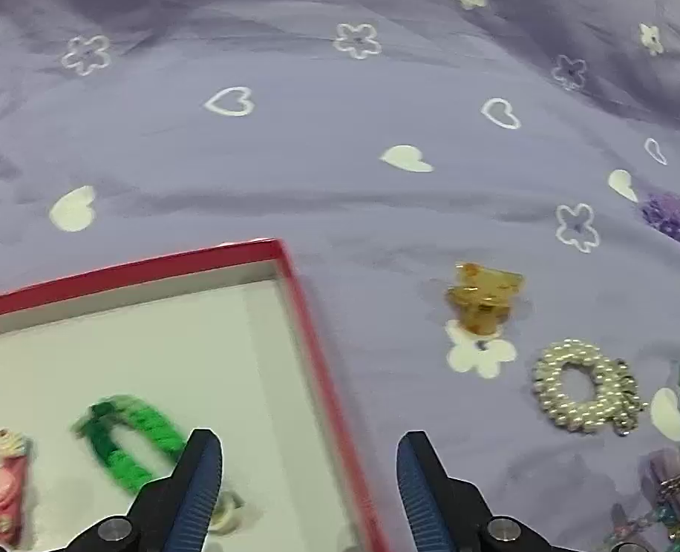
> Is the pink clip at [4, 499] at a shallower depth than the pearl scrunchie at [586, 395]? Answer yes or no.
Yes
> Could you estimate how far the purple bedspread at [255, 98] is from the camera? No need to be exact.
~35 cm
> Is it the case that the red-rimmed tray at [315, 360] lies farther from the camera than pixel [579, 122]? Answer yes or no.
No
> What depth would a depth sensor at the camera report for pixel [285, 204]? No need to be exact.
~30 cm
